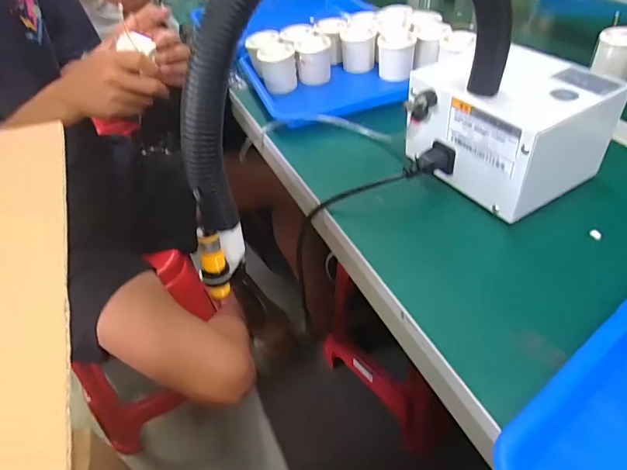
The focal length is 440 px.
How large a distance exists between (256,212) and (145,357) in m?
0.464

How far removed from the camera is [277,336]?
1180 millimetres

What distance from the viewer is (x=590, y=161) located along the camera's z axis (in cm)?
44.0

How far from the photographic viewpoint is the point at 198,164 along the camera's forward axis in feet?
1.030

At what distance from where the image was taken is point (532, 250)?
16.39 inches

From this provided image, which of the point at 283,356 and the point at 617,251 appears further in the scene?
the point at 283,356

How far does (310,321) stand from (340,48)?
692 millimetres

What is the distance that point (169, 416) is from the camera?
103.2cm

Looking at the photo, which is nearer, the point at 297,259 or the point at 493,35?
the point at 493,35

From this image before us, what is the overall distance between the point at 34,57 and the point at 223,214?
555mm

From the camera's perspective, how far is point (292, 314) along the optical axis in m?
1.165

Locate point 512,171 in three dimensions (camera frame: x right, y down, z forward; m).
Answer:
(0.179, -0.058, 0.393)

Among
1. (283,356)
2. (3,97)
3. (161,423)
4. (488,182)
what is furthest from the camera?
(283,356)

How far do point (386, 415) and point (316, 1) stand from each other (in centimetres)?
95.9

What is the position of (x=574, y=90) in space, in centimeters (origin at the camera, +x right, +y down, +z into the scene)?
(23.6, -13.1, 39.5)

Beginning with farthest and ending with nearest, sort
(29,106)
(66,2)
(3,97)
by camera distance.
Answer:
(66,2), (3,97), (29,106)

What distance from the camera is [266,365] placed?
119.2 cm

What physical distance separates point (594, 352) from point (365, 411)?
0.840 metres

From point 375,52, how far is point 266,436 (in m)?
0.844

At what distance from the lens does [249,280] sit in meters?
1.156

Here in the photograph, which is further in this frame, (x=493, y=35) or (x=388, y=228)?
(x=388, y=228)

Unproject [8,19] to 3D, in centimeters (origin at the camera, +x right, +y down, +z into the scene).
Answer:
(-43.6, -30.9, 62.5)

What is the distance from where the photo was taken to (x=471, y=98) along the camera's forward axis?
16.02 inches
